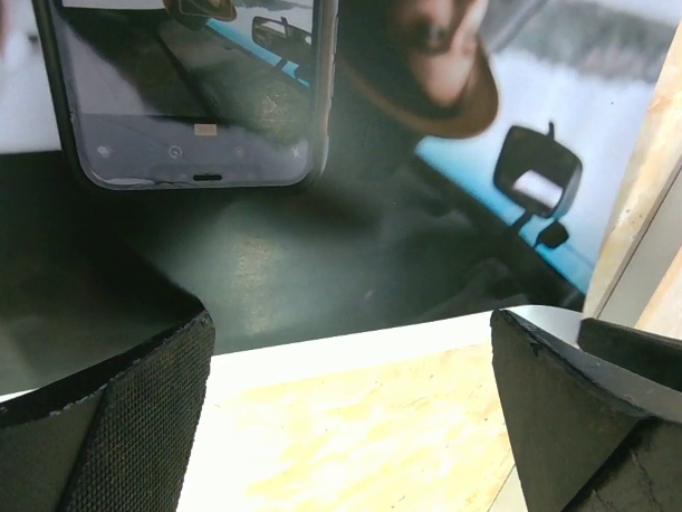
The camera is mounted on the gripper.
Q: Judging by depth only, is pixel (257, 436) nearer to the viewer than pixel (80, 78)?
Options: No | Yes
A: No
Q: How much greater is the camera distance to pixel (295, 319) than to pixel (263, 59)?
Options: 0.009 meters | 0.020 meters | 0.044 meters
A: 0.044 meters
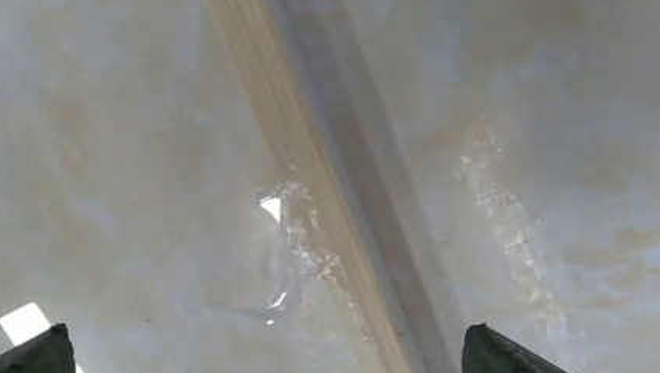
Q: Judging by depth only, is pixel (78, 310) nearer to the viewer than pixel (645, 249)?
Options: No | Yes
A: No
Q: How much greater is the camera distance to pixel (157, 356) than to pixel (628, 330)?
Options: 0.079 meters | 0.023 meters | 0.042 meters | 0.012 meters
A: 0.079 meters
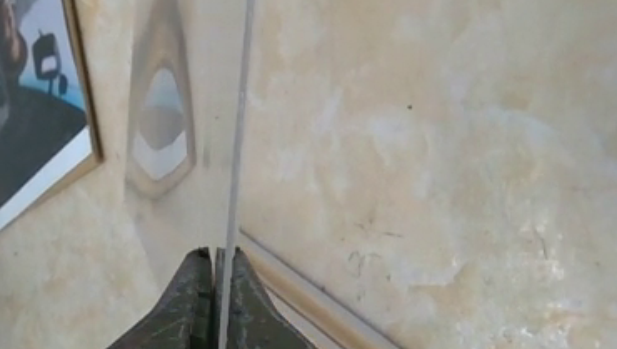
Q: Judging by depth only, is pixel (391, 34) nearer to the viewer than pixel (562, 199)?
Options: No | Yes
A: No
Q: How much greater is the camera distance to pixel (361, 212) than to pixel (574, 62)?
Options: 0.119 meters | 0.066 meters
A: 0.066 meters
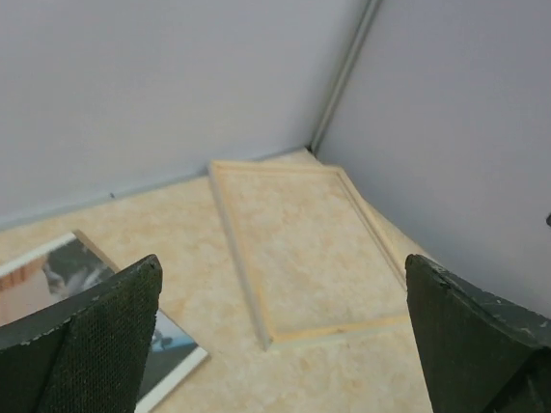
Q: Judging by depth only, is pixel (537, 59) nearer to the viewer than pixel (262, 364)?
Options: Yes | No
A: No
